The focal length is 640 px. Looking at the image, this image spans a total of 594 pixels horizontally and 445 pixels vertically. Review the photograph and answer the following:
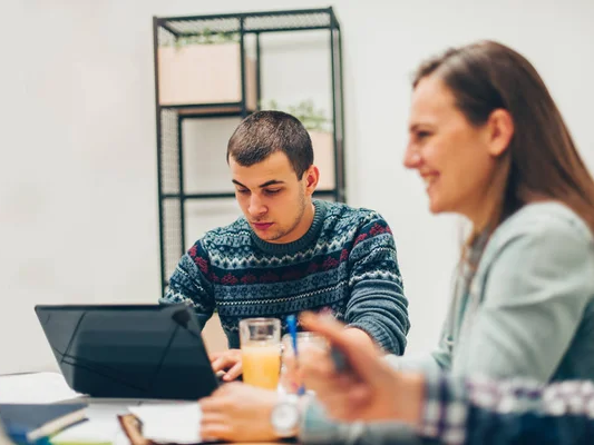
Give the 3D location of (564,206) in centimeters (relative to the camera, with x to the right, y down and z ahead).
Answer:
(38, -2, 90)

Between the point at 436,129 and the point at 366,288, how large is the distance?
2.34 feet

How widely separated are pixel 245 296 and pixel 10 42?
2.01 meters

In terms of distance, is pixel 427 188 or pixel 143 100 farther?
pixel 143 100

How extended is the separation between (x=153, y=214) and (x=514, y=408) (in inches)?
105

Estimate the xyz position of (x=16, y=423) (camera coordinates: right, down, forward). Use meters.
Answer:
(-0.42, 0.30, 0.97)

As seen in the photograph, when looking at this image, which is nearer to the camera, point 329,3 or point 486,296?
point 486,296

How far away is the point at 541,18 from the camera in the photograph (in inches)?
116

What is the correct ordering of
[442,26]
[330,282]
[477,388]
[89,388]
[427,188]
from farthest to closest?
[442,26]
[330,282]
[89,388]
[427,188]
[477,388]

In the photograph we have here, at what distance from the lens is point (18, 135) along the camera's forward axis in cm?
301

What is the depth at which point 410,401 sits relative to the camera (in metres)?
0.72

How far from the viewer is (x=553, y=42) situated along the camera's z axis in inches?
116

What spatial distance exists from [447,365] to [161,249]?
1.86 meters

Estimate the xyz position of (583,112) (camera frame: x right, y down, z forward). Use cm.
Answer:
(131, -50, 295)

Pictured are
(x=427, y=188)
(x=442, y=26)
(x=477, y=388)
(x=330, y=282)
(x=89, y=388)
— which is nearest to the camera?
(x=477, y=388)

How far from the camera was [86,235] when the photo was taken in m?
3.20

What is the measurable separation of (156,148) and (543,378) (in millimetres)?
2499

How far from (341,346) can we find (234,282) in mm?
1081

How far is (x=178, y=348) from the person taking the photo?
108cm

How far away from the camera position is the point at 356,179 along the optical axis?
3.07m

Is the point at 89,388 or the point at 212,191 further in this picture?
the point at 212,191

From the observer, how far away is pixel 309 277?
172 cm

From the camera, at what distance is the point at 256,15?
279cm
